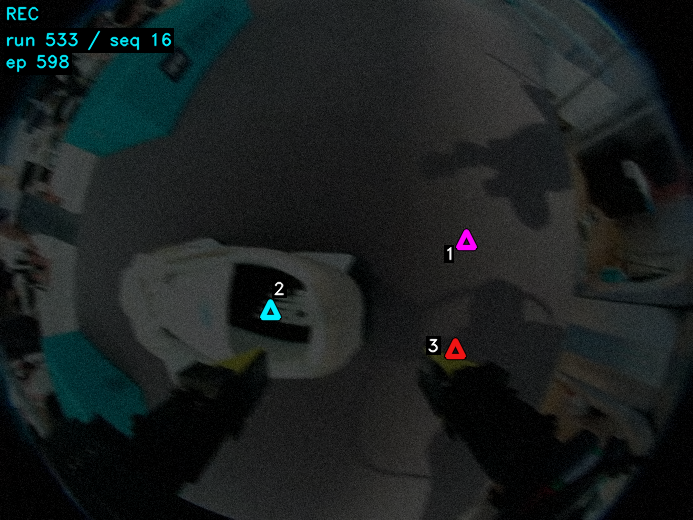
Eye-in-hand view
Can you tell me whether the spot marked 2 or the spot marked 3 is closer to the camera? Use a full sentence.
Looking at the spot marked 2 and the spot marked 3, the camera sits closer to the spot marked 2.

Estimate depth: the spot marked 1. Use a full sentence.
From the viewpoint of this photo, the spot marked 1 is 21.7 centimeters away.

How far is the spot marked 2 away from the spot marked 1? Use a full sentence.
The Euclidean distance from the spot marked 2 to the spot marked 1 measures 20.3 centimeters.

